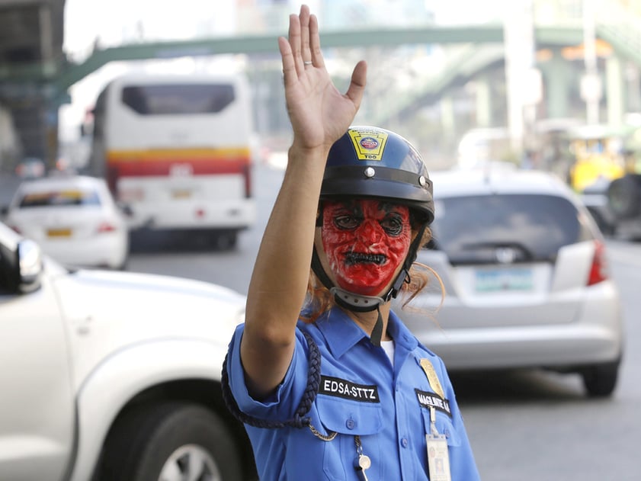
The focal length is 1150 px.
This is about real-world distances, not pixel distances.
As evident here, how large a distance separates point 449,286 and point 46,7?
119 ft

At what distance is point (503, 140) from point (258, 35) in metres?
23.6

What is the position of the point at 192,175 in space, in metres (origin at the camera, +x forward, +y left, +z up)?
(21.34, 2.37, 1.20)

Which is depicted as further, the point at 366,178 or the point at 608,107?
the point at 608,107

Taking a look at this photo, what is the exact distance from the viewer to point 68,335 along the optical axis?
450 centimetres

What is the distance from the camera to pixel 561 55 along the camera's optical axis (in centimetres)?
7762

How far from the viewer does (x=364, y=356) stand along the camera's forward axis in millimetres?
2238

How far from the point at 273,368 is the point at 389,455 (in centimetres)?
30

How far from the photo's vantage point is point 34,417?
4395mm

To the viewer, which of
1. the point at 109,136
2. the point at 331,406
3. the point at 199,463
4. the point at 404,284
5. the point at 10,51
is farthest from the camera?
the point at 10,51

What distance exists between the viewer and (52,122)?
61.2 m

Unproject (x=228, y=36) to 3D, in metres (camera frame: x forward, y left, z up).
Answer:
(73.81, 5.90, 13.01)

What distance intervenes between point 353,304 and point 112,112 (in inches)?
770

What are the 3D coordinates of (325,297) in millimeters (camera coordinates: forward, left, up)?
(2307, -9, -114)

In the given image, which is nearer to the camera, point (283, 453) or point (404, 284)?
point (283, 453)

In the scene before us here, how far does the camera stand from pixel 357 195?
7.25 feet

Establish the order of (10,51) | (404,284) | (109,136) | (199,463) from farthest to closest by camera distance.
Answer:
1. (10,51)
2. (109,136)
3. (199,463)
4. (404,284)

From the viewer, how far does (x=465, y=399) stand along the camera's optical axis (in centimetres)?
796

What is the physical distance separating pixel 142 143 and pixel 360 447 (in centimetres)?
1957

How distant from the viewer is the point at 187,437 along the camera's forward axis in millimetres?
4672

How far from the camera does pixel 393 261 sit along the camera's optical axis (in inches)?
89.3

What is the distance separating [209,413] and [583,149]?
30596 millimetres
